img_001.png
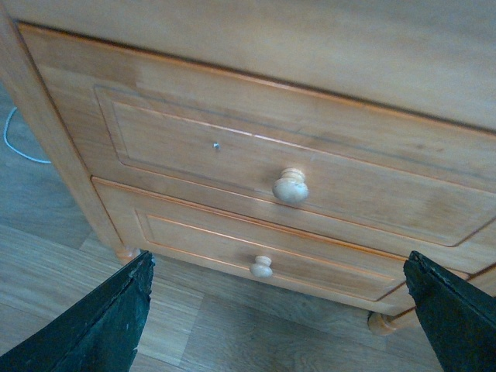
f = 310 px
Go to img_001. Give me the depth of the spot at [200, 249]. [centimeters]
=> The depth is 37.1 cm.
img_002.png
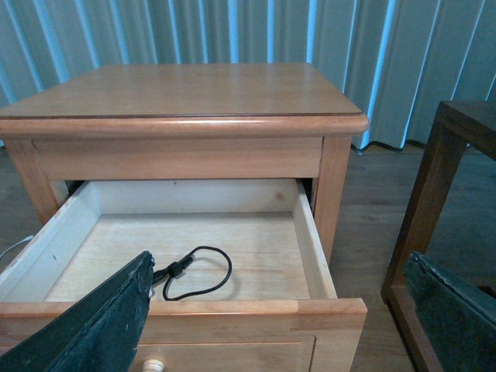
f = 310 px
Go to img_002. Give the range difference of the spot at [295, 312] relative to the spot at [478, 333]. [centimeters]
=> Around 17.7 cm deeper.
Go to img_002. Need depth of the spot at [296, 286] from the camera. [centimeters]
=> Estimated at 40.0 cm.
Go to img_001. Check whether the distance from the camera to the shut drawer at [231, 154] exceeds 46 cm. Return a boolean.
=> false
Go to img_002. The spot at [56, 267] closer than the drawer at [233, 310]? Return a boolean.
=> false
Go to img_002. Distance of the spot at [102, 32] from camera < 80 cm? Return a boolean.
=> false
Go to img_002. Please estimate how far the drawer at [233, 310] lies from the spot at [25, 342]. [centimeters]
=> Just about 20.3 cm.
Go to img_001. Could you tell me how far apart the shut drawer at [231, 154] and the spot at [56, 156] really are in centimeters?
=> About 17.0 cm.
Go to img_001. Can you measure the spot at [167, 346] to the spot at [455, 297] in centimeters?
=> approx 46.8 cm
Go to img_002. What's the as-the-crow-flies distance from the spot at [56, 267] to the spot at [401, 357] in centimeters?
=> Around 66.1 cm.
